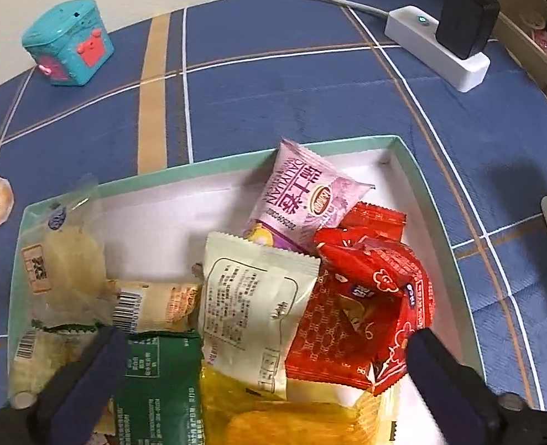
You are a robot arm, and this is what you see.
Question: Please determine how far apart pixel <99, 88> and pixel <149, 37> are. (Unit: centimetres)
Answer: roughly 9.6 cm

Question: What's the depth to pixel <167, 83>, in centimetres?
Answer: Roughly 29.9 cm from the viewpoint.

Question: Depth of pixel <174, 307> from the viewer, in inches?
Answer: Its depth is about 6.8 in.

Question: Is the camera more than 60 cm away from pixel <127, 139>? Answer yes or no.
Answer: No.

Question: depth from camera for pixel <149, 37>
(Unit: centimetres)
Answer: Around 35.1 cm.

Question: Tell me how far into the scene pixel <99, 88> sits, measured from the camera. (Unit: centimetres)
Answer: Close to 31.3 cm.

